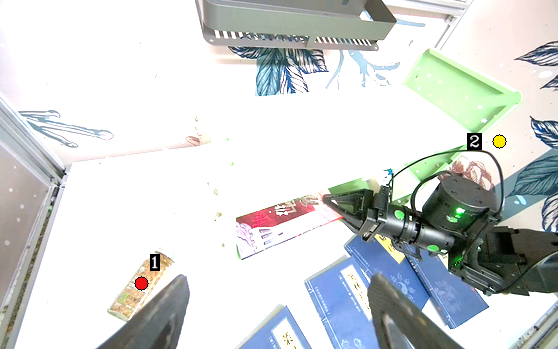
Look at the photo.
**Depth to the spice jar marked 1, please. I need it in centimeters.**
I'd say 33.8 centimeters.

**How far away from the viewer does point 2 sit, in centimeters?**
I'd say 59.6 centimeters.

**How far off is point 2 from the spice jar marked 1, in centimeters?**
~98.3 centimeters

